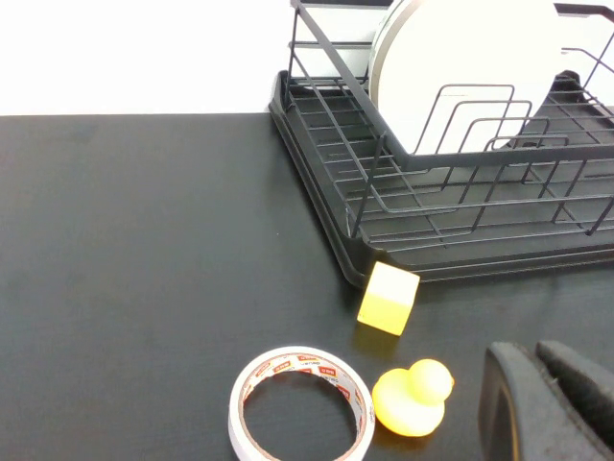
(1) For this image, determine the depth of point column 256, row 79.
Solution: 26.2 inches
(2) So which is further, point column 602, row 395 or point column 507, row 112?
Solution: point column 507, row 112
(3) I need to know: is point column 565, row 283 over 11 inches from the camera?
Solution: yes
(4) Point column 294, row 35 is how far from the camera?
Solution: 25.3 inches
(5) Which of these is closer to the viewer: point column 173, row 223 or point column 592, row 34?
Solution: point column 173, row 223
(6) Please determine how far apart point column 565, row 283 and point column 173, row 223 are.
Solution: 14.2 inches
